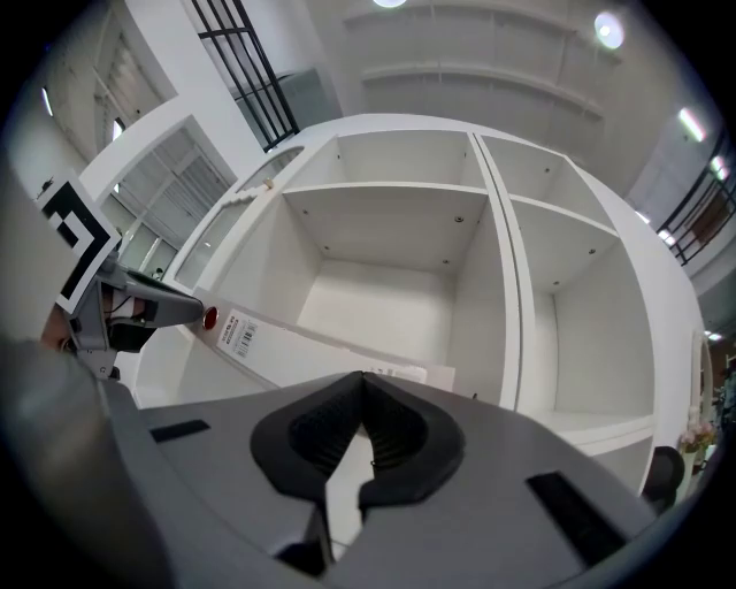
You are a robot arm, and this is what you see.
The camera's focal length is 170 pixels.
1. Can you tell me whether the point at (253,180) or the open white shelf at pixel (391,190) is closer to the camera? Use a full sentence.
Of the point at (253,180) and the open white shelf at pixel (391,190), nearest the camera position is the open white shelf at pixel (391,190).
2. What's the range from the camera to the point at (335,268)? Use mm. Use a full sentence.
From the viewpoint of this photo, the point at (335,268) is 512 millimeters away.
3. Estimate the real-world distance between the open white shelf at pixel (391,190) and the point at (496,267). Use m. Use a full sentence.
The point at (496,267) lies at a distance from the open white shelf at pixel (391,190) of about 0.199 meters.
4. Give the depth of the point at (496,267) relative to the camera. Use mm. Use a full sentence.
Seen from the camera, the point at (496,267) lies at a depth of 176 millimeters.
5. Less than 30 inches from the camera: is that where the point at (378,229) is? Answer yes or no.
yes
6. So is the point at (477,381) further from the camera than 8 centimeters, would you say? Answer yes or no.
yes
